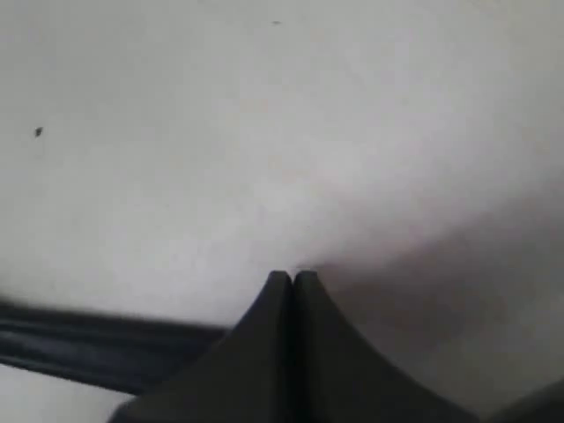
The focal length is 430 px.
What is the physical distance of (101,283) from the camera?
0.140 meters

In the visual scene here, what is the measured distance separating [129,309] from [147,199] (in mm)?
35

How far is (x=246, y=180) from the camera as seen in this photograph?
0.433ft

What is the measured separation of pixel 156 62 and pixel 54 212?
2.37 inches

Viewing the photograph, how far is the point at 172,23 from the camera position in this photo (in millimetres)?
138

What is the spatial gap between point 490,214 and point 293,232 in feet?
0.177

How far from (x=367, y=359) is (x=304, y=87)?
0.265ft

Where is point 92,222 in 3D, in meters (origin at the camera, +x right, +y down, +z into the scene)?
(-0.061, 0.010, 0.142)

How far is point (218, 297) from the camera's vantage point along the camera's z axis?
13.2 cm

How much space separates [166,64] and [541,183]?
0.373ft

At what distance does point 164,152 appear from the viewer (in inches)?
5.43

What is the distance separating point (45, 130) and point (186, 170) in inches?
2.08

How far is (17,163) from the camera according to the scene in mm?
149

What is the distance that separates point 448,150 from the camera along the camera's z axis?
0.120 m

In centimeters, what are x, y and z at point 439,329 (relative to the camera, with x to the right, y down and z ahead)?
(4.3, 3.7, 11.9)

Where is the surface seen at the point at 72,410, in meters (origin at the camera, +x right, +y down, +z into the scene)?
(-0.066, 0.069, 0.140)

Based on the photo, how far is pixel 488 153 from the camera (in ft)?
0.388

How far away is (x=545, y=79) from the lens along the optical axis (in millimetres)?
116
